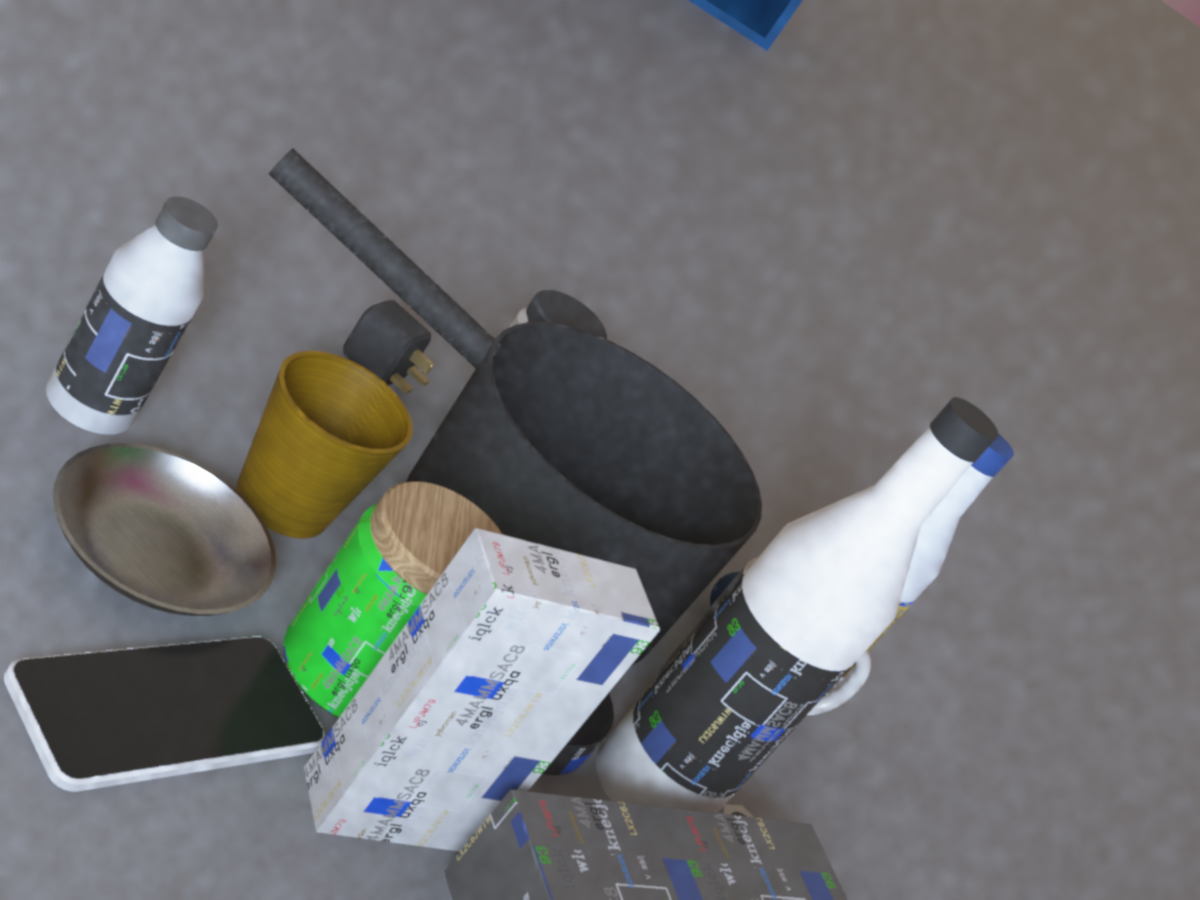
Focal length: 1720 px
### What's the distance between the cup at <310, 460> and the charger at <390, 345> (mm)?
210

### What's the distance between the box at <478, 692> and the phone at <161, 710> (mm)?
158

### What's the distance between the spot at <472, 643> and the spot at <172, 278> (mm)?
288

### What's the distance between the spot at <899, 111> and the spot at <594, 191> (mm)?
1004

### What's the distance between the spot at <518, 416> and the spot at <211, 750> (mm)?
396

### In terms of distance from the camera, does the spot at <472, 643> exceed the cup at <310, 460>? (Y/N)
N

